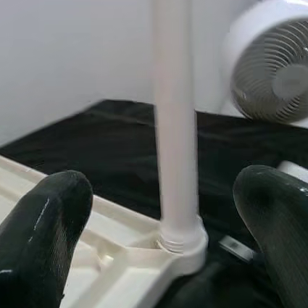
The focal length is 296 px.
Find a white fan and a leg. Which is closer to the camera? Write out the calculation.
White fan: at (288, 58), depth ~ 55.0 cm
Leg: at (174, 116), depth ~ 21.9 cm
Compare the depths: 21.9 < 55.0
Closer: leg
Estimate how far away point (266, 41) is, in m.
0.538
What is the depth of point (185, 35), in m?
0.196
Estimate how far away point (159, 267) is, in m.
0.280
